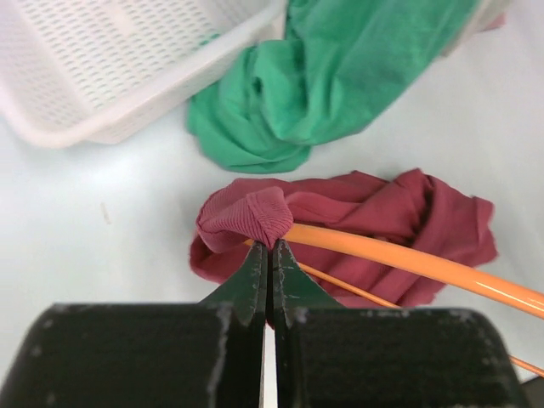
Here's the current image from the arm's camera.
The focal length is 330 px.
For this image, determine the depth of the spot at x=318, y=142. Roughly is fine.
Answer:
311mm
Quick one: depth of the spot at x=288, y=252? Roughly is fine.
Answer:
122mm
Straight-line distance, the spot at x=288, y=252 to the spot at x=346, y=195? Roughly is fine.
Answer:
233mm
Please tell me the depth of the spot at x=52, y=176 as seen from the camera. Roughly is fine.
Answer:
355mm
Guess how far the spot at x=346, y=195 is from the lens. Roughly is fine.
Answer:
344mm
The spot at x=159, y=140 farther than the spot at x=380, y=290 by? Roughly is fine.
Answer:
65mm
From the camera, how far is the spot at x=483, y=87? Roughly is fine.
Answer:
413mm
